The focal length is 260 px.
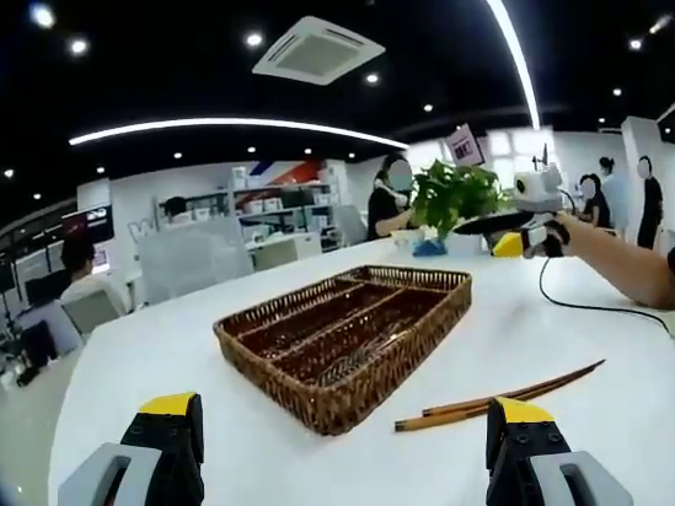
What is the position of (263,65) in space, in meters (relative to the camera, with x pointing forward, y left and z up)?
(1.806, 0.668, 1.687)

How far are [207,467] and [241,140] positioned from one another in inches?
199.87

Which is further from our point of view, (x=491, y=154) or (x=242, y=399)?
(x=491, y=154)

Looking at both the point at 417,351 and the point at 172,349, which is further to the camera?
the point at 172,349

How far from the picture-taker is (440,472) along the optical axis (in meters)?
0.114

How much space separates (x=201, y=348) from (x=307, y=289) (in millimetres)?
218

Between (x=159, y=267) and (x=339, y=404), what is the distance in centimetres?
92.3

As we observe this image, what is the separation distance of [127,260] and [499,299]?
4607mm

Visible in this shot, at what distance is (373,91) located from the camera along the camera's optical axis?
10.327 feet

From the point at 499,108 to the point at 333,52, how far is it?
10.330 feet

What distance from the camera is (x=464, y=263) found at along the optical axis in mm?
661

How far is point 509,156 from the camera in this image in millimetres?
3718

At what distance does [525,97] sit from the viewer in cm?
279.9

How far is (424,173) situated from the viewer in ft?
2.521

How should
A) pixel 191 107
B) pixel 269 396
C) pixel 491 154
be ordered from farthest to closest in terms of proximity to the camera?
pixel 491 154, pixel 191 107, pixel 269 396

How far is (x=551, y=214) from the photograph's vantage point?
0.279m

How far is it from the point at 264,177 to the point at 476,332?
207.71 inches

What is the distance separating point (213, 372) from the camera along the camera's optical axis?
290 millimetres

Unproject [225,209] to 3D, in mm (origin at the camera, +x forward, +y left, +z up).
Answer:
(4152, 1930, 773)

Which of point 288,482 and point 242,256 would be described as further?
point 242,256

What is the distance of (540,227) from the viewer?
0.924 ft

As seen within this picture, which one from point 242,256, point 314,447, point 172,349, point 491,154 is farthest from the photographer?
point 491,154

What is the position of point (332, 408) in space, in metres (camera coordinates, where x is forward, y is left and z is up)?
(0.171, 0.005, -0.117)
